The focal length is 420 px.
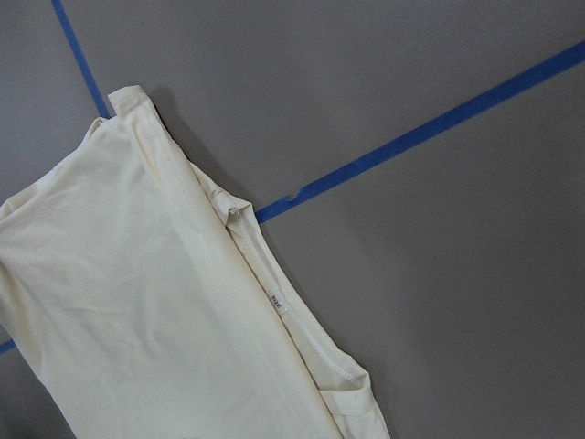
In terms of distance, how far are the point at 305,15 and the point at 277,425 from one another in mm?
302

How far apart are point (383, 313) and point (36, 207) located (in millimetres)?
342

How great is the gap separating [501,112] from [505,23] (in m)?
0.050

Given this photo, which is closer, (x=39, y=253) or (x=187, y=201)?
(x=187, y=201)

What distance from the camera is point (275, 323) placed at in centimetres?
31.3

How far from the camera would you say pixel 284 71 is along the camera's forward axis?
296mm

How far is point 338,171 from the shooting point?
0.945ft

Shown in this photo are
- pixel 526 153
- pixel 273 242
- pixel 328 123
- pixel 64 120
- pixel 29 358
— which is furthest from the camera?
pixel 29 358

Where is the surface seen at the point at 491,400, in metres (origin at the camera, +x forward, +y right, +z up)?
(0.267, 0.125, -0.115)

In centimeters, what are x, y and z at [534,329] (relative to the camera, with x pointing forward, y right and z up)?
(25.4, 14.5, -6.7)

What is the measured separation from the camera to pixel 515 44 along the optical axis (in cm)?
24.1

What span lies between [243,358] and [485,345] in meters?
0.177

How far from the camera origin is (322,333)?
0.306m

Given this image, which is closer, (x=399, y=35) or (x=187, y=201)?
(x=399, y=35)

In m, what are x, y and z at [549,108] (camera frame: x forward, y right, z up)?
(0.238, 0.145, 0.062)

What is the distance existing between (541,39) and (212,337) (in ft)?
1.004

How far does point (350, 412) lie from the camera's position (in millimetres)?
298

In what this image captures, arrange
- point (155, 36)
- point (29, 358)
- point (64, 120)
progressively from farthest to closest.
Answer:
point (29, 358), point (64, 120), point (155, 36)

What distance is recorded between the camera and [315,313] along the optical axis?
0.308 meters

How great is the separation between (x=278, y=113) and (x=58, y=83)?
0.758 feet

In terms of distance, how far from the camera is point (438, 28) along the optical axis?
255 mm

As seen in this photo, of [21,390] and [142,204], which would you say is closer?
[142,204]

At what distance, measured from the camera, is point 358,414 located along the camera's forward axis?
0.972ft
